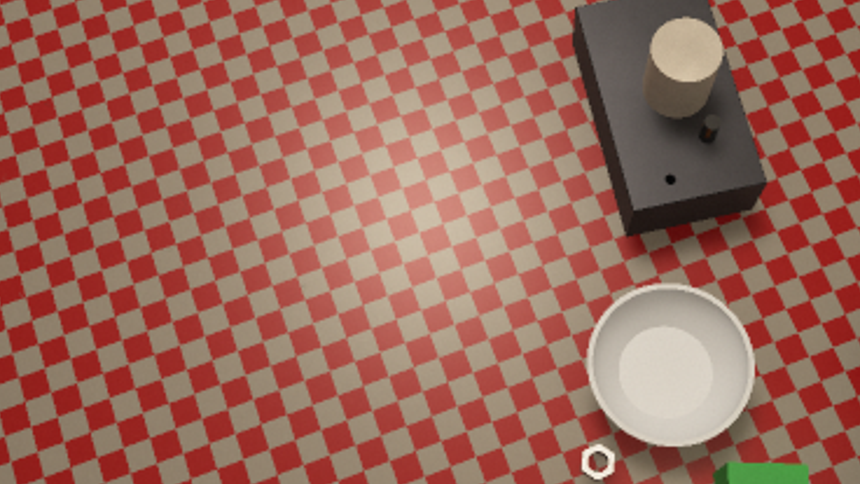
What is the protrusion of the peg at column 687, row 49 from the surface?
39 mm

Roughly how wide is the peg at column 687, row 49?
36 mm

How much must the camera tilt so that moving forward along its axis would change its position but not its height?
70 degrees

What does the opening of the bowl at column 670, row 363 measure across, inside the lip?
79 mm

